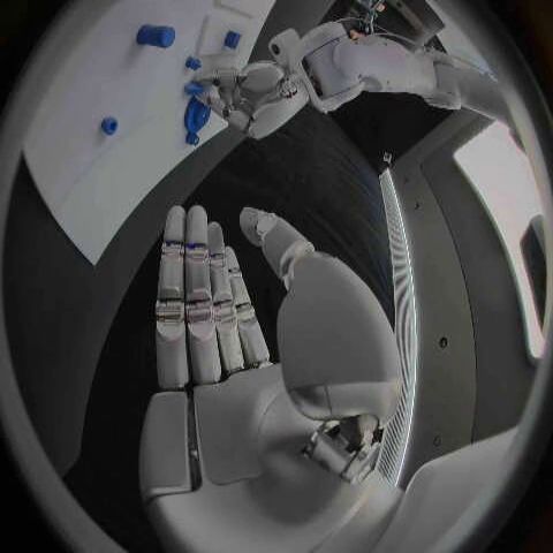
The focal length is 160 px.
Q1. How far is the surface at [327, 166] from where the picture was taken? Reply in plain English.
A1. The camera is 1448 millimetres from the surface at [327, 166].

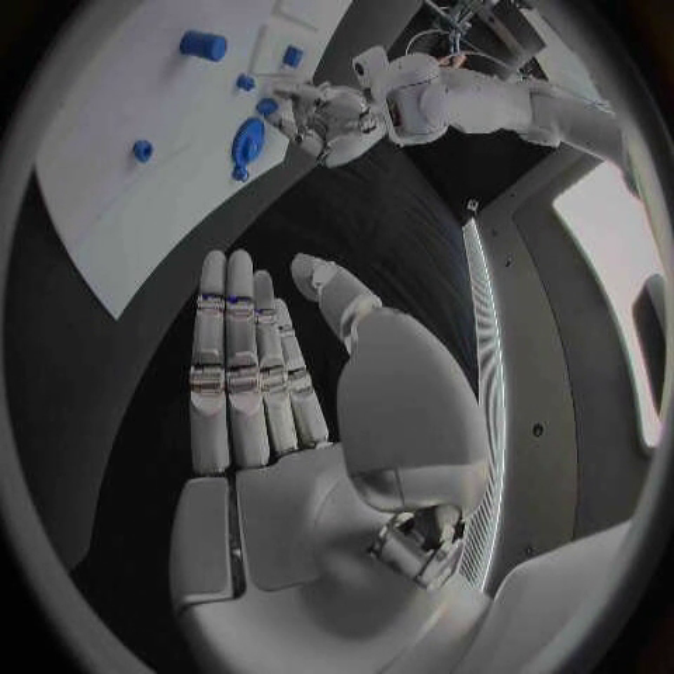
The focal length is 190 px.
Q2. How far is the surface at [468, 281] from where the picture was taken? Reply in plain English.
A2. The camera is 1919 millimetres from the surface at [468, 281].

